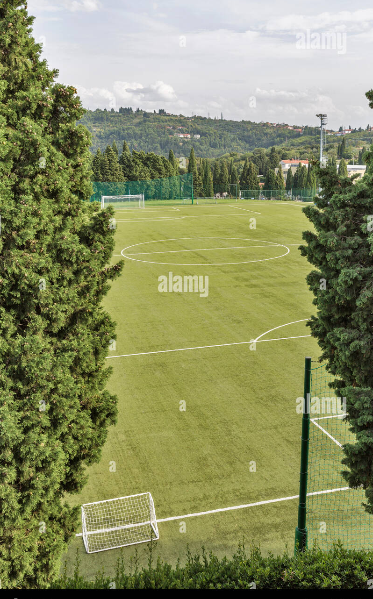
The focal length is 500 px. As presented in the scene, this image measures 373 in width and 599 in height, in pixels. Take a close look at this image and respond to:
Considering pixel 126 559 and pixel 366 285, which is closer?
pixel 366 285

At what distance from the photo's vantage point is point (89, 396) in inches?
316

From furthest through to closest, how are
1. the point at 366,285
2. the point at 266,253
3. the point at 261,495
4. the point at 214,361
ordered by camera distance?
1. the point at 266,253
2. the point at 214,361
3. the point at 261,495
4. the point at 366,285

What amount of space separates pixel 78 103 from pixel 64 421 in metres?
4.80

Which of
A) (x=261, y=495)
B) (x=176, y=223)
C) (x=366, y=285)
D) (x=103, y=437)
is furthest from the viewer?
(x=176, y=223)

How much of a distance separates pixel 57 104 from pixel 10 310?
10.4 feet

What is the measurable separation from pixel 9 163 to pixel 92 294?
7.51 ft

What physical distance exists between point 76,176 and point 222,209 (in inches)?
2316

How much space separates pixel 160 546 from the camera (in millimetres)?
9361

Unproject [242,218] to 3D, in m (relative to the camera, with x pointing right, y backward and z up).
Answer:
(6.16, -54.52, 8.82)

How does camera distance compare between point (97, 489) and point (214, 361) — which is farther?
point (214, 361)

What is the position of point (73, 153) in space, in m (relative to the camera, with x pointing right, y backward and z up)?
(-1.74, -7.67, 2.25)

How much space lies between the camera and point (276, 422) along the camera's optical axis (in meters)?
13.4

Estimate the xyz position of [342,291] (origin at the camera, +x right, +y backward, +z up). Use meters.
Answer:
(2.21, -7.06, 0.12)

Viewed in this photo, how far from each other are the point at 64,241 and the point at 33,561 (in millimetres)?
4647

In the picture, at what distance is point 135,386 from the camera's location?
1580 centimetres

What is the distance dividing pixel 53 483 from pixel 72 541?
2247 millimetres

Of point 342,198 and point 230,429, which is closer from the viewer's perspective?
point 342,198

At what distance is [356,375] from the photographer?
23.5 feet

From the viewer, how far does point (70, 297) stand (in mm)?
7423

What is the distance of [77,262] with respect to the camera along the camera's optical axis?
7.47 metres

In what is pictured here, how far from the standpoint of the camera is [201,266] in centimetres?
3202

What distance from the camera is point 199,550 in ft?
30.3
